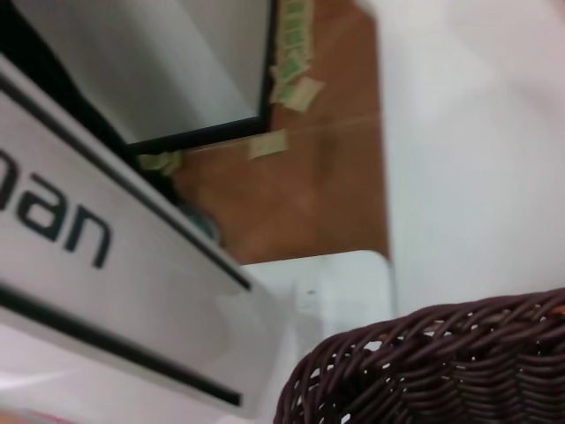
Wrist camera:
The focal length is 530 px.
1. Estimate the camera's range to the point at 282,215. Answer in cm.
That's 118 centimeters.
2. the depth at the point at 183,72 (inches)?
Around 45 inches.
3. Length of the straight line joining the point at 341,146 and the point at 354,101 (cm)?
Best guess: 13 centimeters.
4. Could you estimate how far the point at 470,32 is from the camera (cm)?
Looks like 36 centimeters.
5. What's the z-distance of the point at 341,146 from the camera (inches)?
Roughly 47 inches.
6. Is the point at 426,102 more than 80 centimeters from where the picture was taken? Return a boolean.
false
